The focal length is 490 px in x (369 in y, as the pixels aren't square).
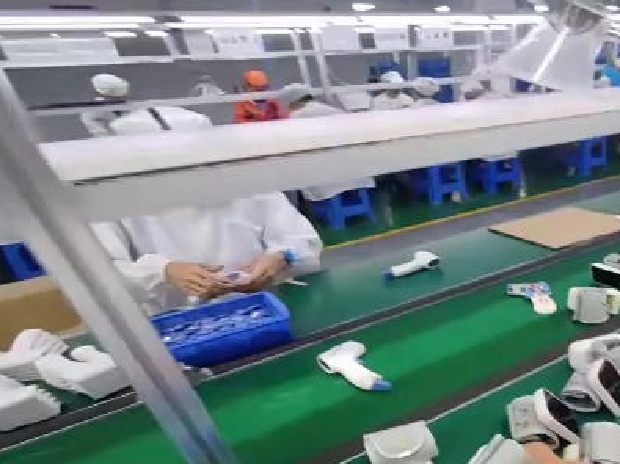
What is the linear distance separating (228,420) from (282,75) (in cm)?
447.3

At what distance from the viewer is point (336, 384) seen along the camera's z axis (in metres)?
0.784

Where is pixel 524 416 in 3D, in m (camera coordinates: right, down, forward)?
(0.265, 0.305, 0.543)

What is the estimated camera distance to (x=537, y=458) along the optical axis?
427mm

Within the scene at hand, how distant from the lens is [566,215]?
5.058ft

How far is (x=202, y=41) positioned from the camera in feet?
14.512

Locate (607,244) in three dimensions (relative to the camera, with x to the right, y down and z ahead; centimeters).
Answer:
(78.3, 2.7, 119.0)

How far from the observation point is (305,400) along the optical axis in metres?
0.754

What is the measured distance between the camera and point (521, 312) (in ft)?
2.985

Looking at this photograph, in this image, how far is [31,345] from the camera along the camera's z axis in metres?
1.062

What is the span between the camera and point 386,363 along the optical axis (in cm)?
80.2

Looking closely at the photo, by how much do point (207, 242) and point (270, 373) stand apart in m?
0.621

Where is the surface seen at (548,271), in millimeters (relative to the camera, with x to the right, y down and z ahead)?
(551, 111, 1066)

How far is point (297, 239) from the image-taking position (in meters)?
1.412
